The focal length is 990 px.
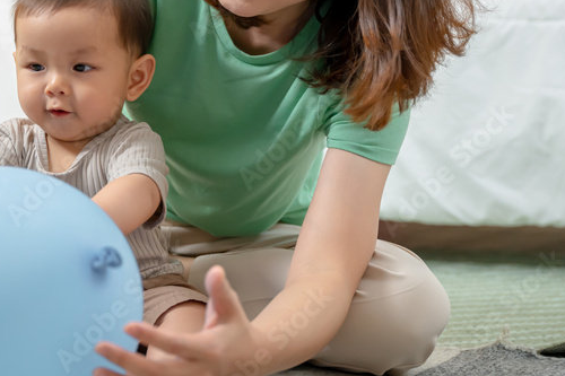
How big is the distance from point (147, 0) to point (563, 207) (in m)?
1.01

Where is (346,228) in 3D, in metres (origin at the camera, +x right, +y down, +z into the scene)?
(0.06, 0.04, 1.03)

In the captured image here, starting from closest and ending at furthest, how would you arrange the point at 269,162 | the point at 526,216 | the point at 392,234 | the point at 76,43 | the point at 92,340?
1. the point at 92,340
2. the point at 76,43
3. the point at 269,162
4. the point at 526,216
5. the point at 392,234

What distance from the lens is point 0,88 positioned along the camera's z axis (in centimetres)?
212

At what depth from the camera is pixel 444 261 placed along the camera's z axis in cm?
205

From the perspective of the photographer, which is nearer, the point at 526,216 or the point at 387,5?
the point at 387,5

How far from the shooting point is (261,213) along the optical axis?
129cm

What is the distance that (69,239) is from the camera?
78cm

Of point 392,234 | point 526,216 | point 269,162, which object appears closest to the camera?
point 269,162

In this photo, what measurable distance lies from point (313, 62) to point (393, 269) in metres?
0.25

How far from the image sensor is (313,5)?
1174 millimetres

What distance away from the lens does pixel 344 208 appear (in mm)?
1035

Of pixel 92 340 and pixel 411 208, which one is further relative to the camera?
pixel 411 208

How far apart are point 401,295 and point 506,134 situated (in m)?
0.84

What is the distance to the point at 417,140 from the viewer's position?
1943 millimetres

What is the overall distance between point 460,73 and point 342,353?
2.97 ft

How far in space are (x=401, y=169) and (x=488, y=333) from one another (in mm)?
612

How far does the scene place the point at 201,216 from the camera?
128 centimetres

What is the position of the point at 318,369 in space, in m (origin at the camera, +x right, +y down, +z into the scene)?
(0.04, 0.21, 1.19)

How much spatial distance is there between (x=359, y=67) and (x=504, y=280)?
2.87 feet

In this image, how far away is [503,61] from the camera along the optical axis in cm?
189

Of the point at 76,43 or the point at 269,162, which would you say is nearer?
the point at 76,43

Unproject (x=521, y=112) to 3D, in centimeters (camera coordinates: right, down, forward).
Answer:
(43, -14, 187)
